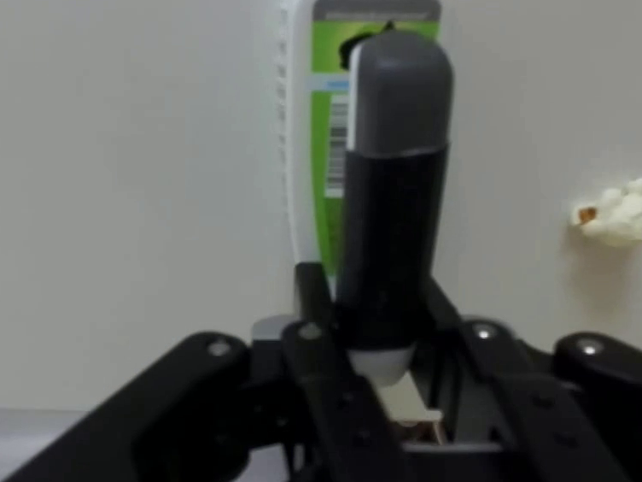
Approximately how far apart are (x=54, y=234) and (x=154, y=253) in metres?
0.032

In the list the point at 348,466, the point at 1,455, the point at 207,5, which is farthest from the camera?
the point at 1,455

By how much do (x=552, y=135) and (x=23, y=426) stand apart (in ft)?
3.199

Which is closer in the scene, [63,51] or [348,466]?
[348,466]

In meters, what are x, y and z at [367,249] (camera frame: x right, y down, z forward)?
(0.010, 0.002, 0.135)

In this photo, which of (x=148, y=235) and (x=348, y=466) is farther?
(x=148, y=235)

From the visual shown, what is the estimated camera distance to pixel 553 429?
0.096m

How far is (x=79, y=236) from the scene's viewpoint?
0.627ft

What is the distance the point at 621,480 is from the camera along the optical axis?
0.083 m

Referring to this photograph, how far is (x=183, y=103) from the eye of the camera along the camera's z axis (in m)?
0.178

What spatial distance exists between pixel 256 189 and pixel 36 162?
67mm

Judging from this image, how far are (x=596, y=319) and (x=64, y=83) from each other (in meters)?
0.204

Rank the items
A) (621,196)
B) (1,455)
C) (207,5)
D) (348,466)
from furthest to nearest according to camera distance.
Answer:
(1,455) → (621,196) → (207,5) → (348,466)

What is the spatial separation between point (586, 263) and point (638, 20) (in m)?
0.082

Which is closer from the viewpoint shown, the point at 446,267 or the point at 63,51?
the point at 63,51

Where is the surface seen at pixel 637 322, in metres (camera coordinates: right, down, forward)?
(0.117, 0.031, 0.252)

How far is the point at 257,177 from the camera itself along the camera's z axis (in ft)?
0.636

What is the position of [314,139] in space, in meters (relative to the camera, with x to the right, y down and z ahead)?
(-0.002, -0.027, 0.167)

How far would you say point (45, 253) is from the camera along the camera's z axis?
0.629 ft

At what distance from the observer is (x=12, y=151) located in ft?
0.571

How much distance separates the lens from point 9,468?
2.858ft

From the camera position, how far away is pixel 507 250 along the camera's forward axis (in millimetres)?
225

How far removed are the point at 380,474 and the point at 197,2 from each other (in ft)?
0.436
